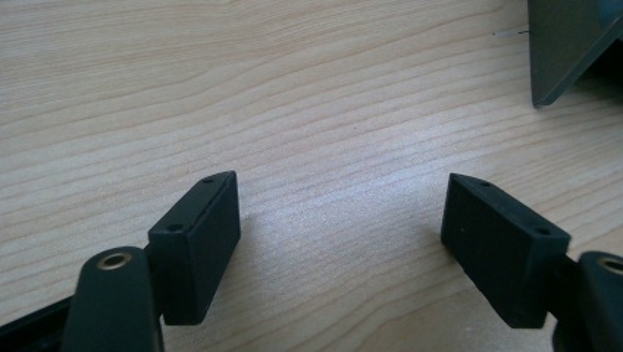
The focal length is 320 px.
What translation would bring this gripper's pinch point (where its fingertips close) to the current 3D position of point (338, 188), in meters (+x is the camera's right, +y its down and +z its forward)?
(0.000, -0.003, 0.005)

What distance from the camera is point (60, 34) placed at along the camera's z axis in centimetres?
15.5

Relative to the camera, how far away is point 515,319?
2.68 inches

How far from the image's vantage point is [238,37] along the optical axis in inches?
6.14

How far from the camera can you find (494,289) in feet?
0.241

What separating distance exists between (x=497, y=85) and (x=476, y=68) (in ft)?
0.042

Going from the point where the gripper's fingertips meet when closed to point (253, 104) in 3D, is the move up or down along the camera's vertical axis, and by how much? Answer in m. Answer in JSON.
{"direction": "up", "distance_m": 0.038}

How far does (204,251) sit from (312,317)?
45 mm

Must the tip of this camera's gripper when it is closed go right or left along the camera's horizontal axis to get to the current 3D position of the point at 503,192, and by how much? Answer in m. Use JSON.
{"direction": "right", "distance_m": 0.039}

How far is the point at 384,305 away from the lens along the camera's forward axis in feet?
0.325

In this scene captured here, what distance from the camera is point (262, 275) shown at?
0.103 m

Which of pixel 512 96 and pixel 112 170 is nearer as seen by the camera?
pixel 112 170

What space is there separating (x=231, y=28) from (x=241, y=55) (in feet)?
0.066

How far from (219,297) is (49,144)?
9.4 centimetres

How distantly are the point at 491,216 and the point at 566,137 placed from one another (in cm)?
8.8

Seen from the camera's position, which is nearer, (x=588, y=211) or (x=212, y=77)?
(x=588, y=211)

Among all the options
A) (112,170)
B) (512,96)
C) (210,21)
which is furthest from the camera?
(210,21)

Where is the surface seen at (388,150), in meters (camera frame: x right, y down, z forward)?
(0.030, -0.010, 0.126)

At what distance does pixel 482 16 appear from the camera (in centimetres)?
16.5

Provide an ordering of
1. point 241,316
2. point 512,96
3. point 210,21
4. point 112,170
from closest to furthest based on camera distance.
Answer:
point 241,316
point 112,170
point 512,96
point 210,21

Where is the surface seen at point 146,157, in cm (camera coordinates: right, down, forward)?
(-6.4, -0.7, 12.3)

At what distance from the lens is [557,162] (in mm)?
124

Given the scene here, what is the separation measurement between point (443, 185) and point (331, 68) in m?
0.072

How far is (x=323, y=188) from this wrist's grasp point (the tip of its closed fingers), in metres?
0.008

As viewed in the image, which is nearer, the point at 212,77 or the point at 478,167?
the point at 478,167

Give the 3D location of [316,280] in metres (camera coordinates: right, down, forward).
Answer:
(0.002, 0.034, 0.103)

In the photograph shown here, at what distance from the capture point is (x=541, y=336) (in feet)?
0.271
